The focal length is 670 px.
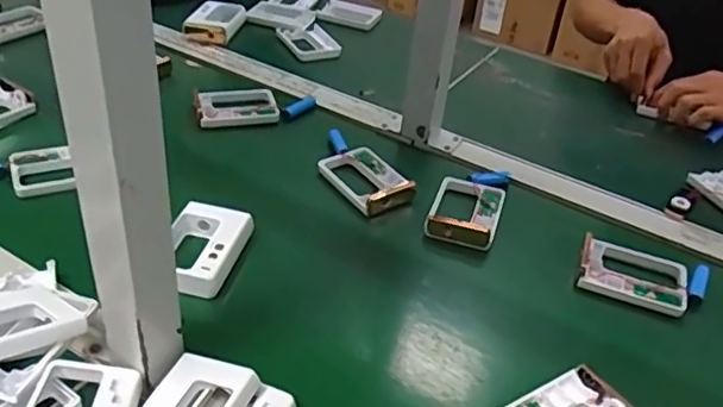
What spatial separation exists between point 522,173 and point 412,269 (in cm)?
20.4

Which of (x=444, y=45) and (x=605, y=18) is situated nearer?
(x=444, y=45)

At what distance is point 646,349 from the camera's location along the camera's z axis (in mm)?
605

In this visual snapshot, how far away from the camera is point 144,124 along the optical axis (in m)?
0.377

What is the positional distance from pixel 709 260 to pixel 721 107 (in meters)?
0.282

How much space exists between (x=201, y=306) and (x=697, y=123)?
2.202ft

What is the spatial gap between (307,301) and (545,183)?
0.316m

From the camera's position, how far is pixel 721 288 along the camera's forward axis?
2.129 ft

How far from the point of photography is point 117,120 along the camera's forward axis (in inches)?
14.01

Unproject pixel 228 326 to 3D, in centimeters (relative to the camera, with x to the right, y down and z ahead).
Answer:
(-11.7, 10.9, 59.3)

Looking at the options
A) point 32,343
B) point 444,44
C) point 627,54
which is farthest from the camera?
point 627,54

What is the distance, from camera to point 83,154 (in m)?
0.371

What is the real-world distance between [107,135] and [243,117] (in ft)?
1.541

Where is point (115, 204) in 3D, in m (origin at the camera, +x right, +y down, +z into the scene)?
(-0.139, 0.000, 0.380)

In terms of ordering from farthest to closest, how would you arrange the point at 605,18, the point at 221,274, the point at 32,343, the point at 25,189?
the point at 605,18
the point at 25,189
the point at 221,274
the point at 32,343

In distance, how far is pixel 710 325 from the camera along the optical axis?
0.613 m

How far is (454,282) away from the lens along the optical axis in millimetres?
658

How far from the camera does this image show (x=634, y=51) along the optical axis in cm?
92.7

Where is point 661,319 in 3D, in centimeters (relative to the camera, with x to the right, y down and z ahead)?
(27.8, 10.7, 62.3)

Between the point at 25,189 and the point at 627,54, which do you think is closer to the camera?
the point at 25,189

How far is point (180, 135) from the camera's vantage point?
78.6 cm

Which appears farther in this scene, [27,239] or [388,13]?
[388,13]

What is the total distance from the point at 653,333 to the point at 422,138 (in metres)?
0.339
